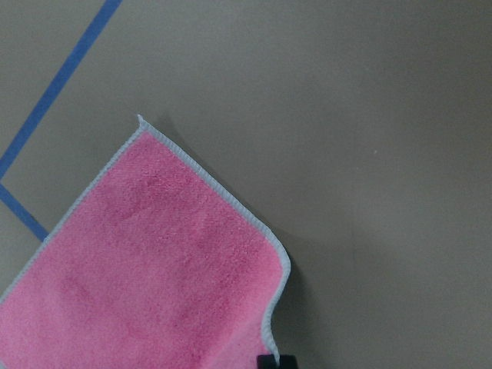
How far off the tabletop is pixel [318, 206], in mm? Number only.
0
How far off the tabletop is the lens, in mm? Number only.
236
